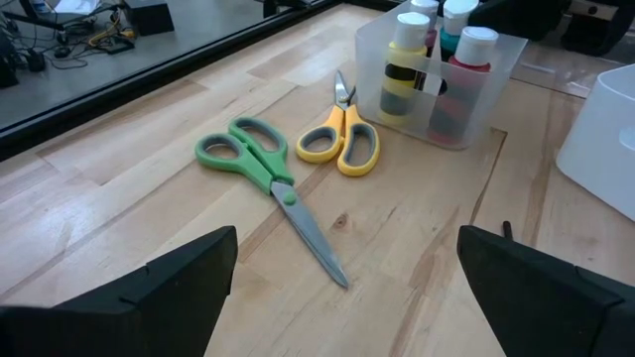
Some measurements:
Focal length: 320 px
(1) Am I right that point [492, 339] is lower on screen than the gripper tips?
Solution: Yes.
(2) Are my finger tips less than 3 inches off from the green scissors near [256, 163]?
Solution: No.
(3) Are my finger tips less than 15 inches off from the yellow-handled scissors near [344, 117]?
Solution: Yes.
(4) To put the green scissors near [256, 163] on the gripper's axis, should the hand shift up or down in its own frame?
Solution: Down.
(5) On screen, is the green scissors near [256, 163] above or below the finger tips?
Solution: Above.
